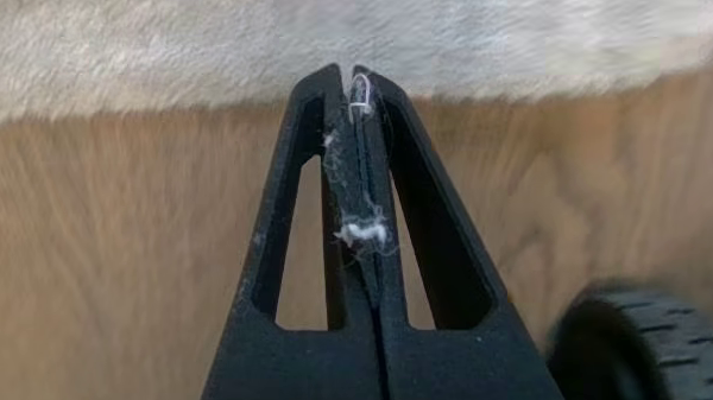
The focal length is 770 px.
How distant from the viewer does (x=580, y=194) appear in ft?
1.70

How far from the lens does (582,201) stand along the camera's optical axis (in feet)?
1.71

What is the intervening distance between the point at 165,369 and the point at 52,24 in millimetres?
274

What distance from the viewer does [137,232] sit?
450 mm

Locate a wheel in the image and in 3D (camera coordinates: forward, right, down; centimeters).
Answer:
(660, 382), at (49.2, 18.0, 10.9)

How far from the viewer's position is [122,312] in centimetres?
49.0

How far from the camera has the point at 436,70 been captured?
1.313ft

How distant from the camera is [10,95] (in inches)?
14.30

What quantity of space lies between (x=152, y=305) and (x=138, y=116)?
0.476 feet

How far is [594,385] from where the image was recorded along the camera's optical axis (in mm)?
540

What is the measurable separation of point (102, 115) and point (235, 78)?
0.07 meters

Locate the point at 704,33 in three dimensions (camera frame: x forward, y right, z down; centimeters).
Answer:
(43.2, 18.7, -9.1)

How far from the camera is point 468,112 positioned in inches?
17.80

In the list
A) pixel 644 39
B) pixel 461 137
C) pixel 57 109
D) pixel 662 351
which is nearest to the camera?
pixel 57 109

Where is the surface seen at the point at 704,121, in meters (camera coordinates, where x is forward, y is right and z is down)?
(0.501, 0.215, -0.050)

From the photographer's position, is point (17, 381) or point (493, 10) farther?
point (17, 381)

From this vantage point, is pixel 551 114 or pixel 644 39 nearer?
pixel 644 39

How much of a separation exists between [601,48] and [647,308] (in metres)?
0.20
